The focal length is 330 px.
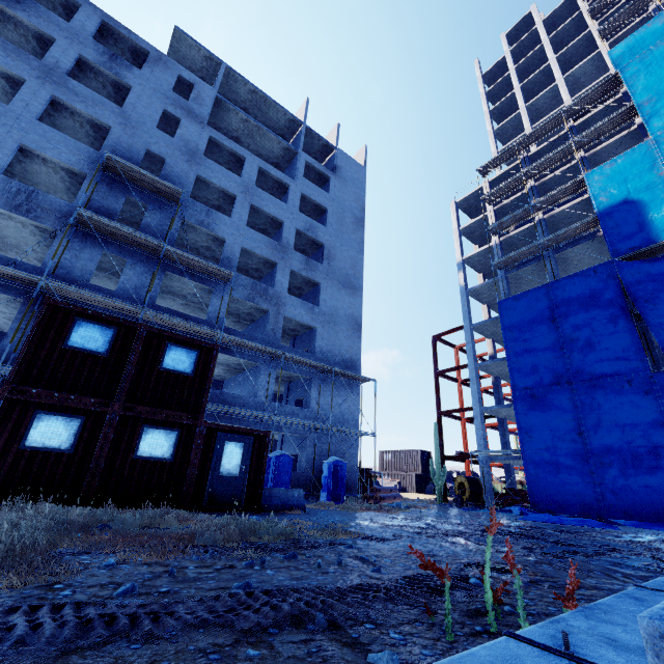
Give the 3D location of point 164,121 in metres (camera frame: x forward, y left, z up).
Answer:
(24.23, 12.23, 15.34)

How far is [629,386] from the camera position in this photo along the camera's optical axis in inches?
781

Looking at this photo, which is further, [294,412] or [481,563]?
[294,412]

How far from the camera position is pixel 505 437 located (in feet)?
98.6

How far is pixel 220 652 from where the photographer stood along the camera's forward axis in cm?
220

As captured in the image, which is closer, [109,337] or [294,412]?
[109,337]

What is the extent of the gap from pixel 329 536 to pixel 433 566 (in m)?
4.63

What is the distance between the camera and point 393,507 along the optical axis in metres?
16.6

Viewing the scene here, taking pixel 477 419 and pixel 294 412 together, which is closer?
pixel 294 412

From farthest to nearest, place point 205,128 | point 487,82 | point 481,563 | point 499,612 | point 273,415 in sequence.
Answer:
point 487,82 → point 205,128 → point 273,415 → point 481,563 → point 499,612

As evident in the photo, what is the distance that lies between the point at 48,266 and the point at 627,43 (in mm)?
48410

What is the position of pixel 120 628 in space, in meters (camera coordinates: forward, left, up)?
(2.31, 1.47, -2.06)

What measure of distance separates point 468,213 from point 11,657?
148 ft

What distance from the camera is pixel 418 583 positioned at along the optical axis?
3887 mm

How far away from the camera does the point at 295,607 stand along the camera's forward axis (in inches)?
111

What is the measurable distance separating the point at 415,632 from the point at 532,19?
2629 inches

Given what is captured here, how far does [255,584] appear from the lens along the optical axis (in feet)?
11.9

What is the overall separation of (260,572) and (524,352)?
26332mm

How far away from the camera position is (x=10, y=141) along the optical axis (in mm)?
16594

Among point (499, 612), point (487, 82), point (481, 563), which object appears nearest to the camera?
point (499, 612)

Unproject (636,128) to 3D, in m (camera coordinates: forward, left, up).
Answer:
(25.75, -23.62, 15.81)

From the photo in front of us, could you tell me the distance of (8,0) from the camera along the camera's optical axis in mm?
18500

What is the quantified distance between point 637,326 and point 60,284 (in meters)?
31.5
